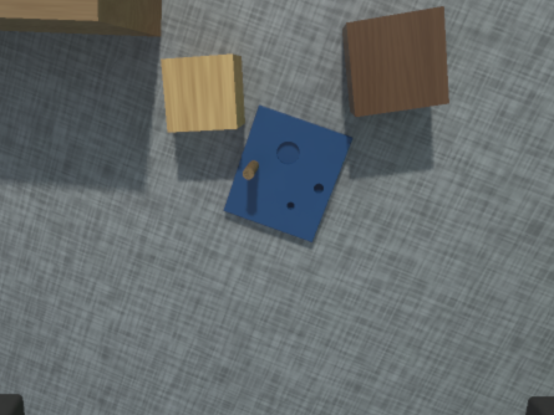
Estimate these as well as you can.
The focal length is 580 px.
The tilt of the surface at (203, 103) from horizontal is 0°.
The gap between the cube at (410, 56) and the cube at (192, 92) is 61 mm.
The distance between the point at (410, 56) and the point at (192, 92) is 117 mm.
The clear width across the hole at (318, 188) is 6 mm.
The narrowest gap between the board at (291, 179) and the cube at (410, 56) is 14 mm.
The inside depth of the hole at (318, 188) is 6 mm.
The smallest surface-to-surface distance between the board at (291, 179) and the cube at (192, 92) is 5 mm.
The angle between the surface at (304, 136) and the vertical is 90°.
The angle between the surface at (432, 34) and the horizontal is 0°.
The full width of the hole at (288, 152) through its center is 14 mm.
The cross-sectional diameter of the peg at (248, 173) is 7 mm.
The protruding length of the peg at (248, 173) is 31 mm.
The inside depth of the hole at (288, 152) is 4 mm.
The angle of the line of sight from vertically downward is 13°.
